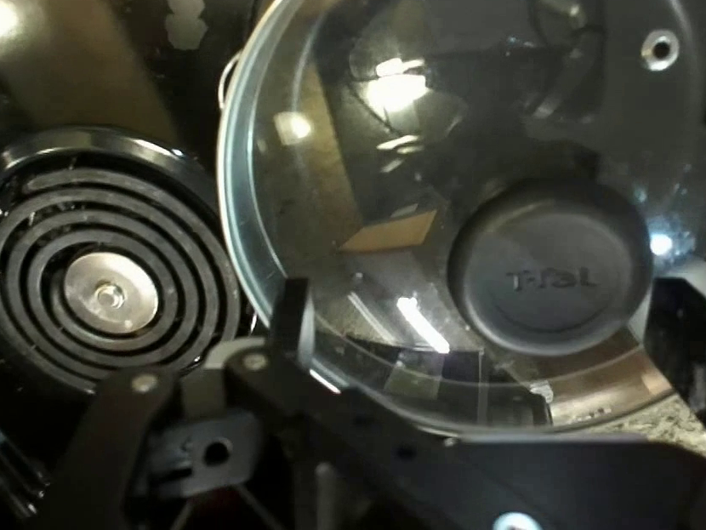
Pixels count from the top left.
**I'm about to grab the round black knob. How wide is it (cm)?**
Close to 5 centimeters.

